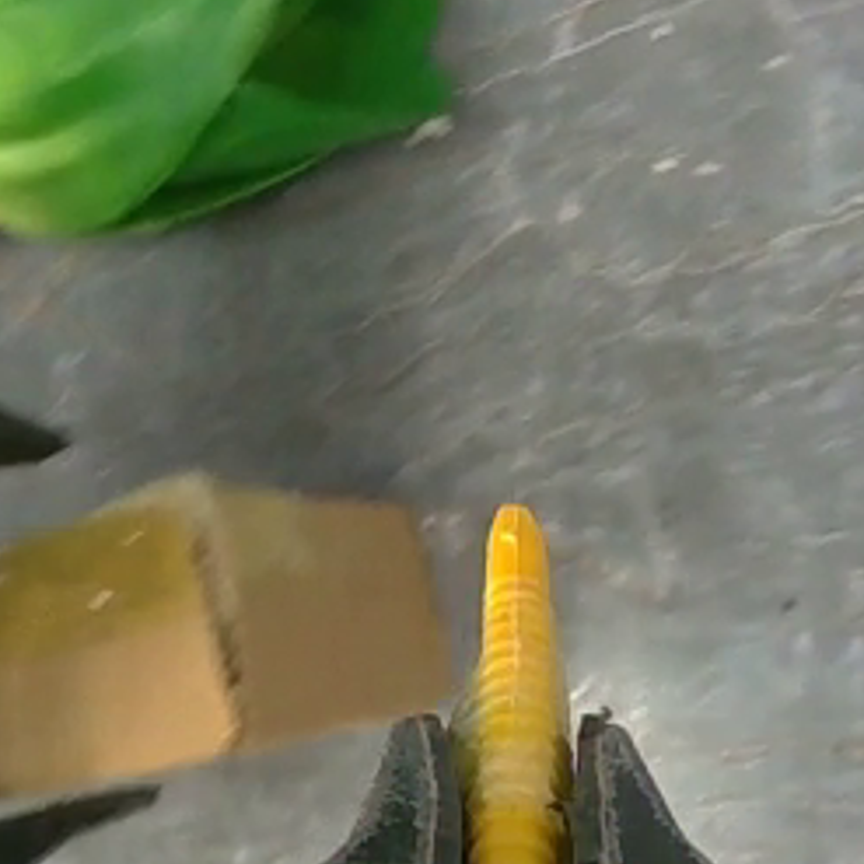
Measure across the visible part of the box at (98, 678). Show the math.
Real size ≈ 5.1 cm
Endpoints: (63, 528), (122, 776)
Apparent size = sqrt((122 - 63)^2 + (776 - 528)^2) = 255 px
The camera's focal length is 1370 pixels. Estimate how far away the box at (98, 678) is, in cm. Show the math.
Depth = focal length * real size / apparent size = 1370 * 5.1 / 255 = 27.4 cm
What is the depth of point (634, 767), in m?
0.13
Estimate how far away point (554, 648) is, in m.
0.16
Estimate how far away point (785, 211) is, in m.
0.32
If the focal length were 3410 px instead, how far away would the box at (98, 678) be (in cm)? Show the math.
Depth = focal length * real size / apparent size = 3410 * 5.1 / 255 = 68.2 cm
